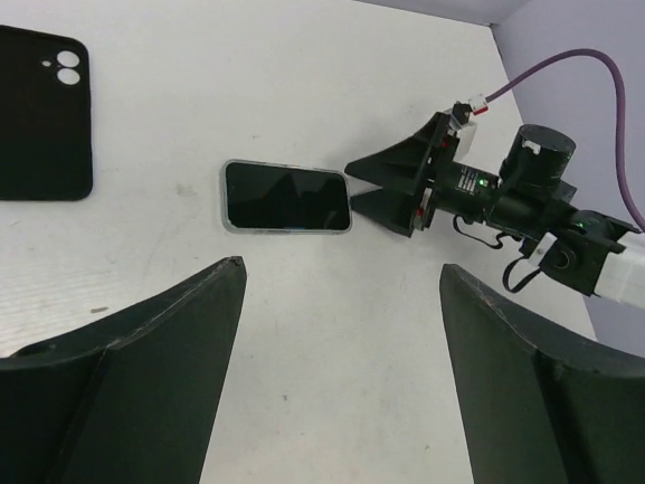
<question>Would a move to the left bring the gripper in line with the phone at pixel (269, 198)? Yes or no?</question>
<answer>Yes.</answer>
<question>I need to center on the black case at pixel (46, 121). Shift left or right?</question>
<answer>Pretty sure it's left.</answer>
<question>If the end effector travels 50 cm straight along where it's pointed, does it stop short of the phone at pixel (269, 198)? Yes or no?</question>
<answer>No.</answer>
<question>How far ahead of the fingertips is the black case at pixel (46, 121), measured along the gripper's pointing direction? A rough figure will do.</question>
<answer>Approx. 8 in.</answer>
